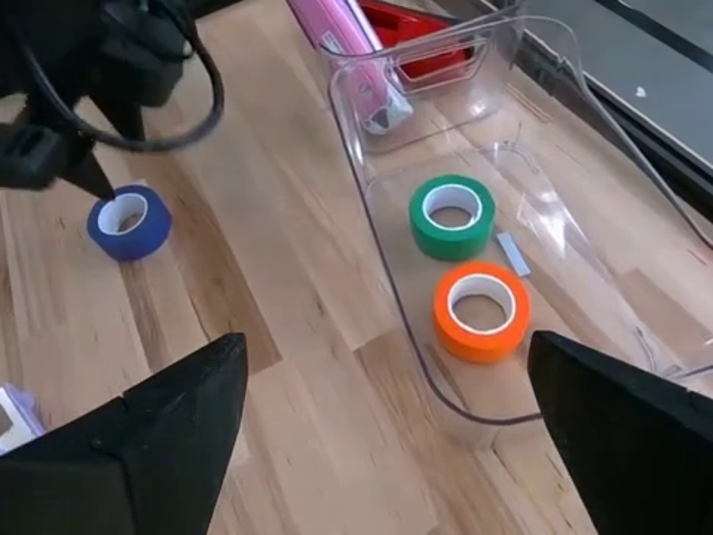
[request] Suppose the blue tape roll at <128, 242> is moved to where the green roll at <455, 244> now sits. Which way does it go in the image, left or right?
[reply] Right
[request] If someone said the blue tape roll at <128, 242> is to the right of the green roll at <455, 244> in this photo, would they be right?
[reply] No
